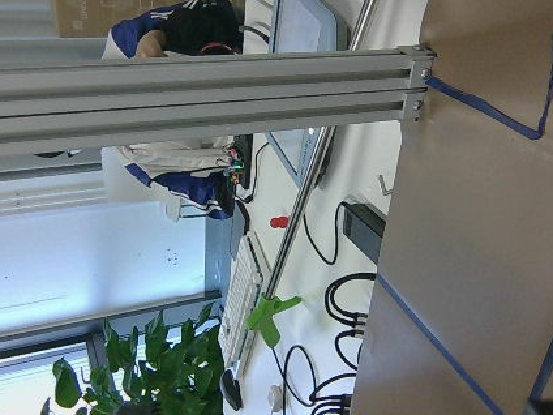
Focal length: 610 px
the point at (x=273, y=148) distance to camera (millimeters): 1073
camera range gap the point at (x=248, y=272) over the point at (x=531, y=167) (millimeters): 829
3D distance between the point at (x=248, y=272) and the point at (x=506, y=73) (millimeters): 888
